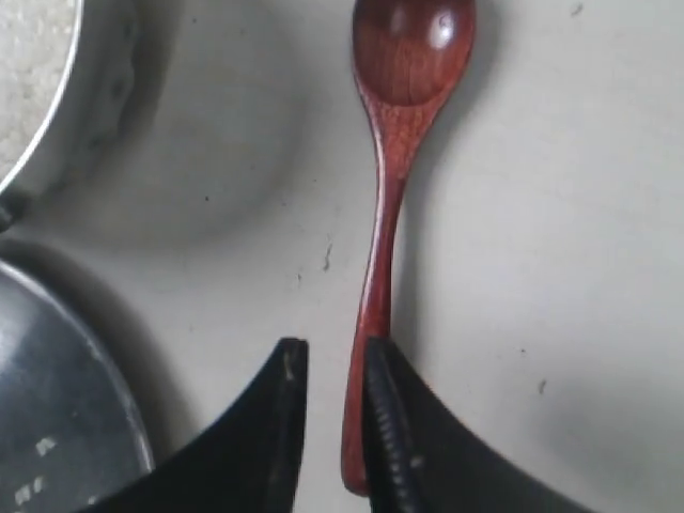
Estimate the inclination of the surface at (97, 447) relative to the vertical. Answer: 81 degrees
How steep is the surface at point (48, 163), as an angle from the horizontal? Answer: 76 degrees
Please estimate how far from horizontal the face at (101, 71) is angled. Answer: 75 degrees
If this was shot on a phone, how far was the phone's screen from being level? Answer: 9 degrees
